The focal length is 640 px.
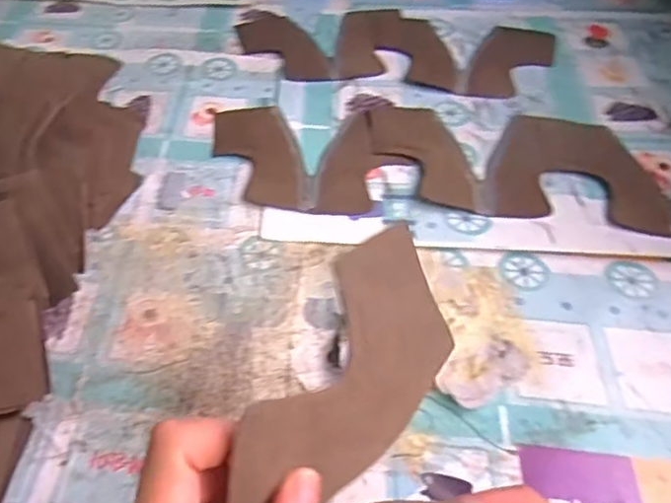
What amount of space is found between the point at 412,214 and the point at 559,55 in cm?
28.6

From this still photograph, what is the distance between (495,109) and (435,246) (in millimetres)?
198

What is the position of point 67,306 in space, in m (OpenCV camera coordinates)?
(-0.214, 0.044, 0.486)

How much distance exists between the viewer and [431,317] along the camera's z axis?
322 mm

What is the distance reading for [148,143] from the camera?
2.006 ft

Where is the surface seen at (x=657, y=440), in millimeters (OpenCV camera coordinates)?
(206, 122, 451)

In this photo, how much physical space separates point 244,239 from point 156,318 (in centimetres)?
10.5

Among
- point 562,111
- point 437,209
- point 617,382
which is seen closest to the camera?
point 617,382

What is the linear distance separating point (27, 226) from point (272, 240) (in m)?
0.202

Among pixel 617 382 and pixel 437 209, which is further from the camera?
pixel 437 209

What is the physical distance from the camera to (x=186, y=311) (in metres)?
0.491

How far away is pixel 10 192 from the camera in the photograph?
0.426m

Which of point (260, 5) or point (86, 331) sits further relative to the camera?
point (260, 5)

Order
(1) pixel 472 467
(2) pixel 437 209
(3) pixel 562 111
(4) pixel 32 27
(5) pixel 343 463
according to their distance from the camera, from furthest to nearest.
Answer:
(4) pixel 32 27 → (3) pixel 562 111 → (2) pixel 437 209 → (1) pixel 472 467 → (5) pixel 343 463

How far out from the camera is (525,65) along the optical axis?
698mm

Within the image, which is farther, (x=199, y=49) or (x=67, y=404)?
(x=199, y=49)

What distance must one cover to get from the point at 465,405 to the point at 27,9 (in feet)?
2.324

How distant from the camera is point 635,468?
1.432 ft

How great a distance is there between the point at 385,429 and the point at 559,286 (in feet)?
0.963

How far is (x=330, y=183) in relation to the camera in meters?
0.584

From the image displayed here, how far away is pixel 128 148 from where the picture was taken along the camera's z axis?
1.650ft

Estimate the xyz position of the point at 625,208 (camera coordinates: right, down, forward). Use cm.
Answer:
(24.3, -3.8, 57.9)

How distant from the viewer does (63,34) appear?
2.399 ft
